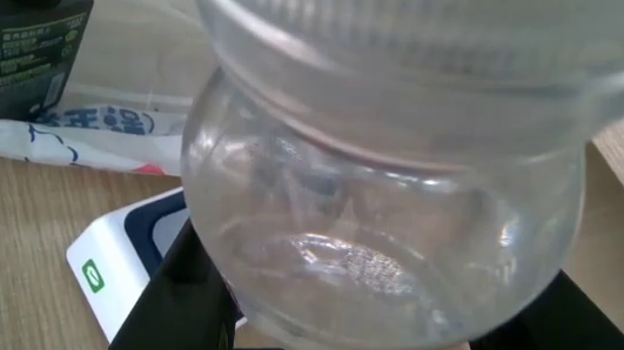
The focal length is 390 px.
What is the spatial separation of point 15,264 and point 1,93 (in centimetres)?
10.0

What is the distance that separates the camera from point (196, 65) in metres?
0.384

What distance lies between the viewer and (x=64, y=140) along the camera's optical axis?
22.2 cm

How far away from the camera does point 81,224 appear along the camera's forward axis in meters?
0.252

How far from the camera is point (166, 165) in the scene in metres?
0.270

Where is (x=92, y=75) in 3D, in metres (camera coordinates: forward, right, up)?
(0.309, -0.179, 0.081)

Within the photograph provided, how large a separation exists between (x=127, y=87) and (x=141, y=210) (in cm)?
15.1

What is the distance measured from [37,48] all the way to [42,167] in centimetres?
8.4

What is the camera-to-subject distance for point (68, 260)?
0.236 m

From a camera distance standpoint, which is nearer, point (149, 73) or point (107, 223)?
point (107, 223)

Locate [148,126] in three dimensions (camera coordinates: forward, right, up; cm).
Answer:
(31.5, -13.5, 4.0)

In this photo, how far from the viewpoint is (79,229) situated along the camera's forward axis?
25.0cm

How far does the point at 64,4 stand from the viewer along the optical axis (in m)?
0.207

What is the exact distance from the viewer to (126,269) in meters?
0.206

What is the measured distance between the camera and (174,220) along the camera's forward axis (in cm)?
23.7

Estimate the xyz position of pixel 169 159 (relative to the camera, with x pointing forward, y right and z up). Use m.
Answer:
(0.276, -0.103, 0.011)

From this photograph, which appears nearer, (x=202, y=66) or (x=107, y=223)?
(x=107, y=223)

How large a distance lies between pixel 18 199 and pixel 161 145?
95mm

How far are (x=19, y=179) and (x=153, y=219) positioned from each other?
9.7 cm

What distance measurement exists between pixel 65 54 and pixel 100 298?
0.152m

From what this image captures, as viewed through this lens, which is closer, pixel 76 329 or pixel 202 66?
pixel 76 329
